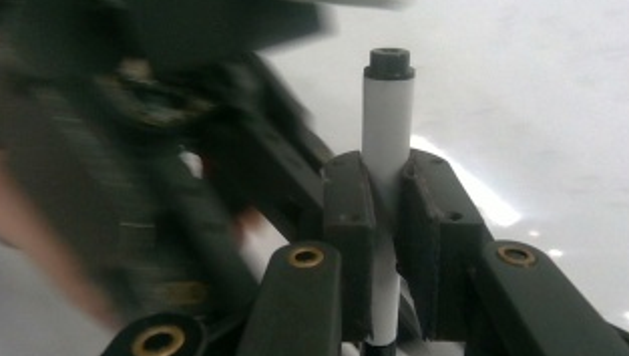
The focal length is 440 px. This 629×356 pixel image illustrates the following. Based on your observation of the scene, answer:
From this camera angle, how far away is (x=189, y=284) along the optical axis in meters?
0.096

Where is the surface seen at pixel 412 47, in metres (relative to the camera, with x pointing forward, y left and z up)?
(0.253, -0.059, 0.078)

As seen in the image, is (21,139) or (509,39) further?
(509,39)

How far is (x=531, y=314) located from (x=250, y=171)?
0.087 m

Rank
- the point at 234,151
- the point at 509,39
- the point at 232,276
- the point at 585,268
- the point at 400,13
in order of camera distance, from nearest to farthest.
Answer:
the point at 232,276 → the point at 234,151 → the point at 585,268 → the point at 509,39 → the point at 400,13

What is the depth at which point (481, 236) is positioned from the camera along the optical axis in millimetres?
72

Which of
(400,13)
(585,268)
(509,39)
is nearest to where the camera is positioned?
(585,268)

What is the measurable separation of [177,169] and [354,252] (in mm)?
47

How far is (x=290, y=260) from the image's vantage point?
7.0 centimetres

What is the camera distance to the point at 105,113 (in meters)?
0.098

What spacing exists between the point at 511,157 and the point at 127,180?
0.595 feet

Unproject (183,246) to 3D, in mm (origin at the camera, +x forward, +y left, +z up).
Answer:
(96, 28, -15)

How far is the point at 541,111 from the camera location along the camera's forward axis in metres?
0.212

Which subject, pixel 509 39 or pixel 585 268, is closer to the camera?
pixel 585 268

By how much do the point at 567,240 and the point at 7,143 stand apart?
8.15 inches

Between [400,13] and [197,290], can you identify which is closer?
[197,290]

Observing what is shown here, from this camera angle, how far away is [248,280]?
0.284ft

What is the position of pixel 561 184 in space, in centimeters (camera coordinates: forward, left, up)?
(19.9, -11.7, -0.3)

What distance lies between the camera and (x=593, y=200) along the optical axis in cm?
19.2

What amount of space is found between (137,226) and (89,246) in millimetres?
14

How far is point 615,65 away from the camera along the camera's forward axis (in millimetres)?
204

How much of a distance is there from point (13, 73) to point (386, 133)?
80 mm

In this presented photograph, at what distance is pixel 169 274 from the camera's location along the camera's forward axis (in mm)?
95
